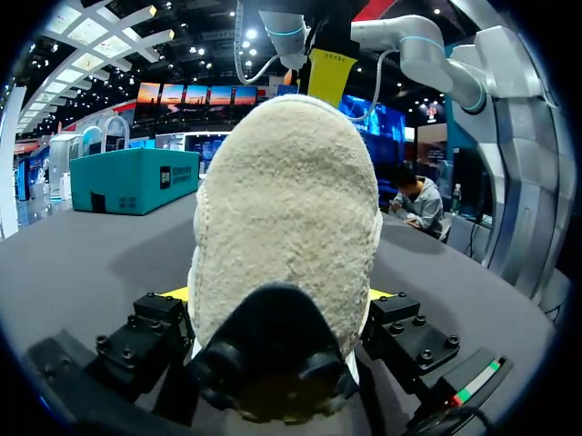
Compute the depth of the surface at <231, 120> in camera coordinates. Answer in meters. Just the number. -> 4.28
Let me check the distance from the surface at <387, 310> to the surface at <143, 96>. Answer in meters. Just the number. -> 6.21
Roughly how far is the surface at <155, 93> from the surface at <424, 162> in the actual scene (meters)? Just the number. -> 7.07
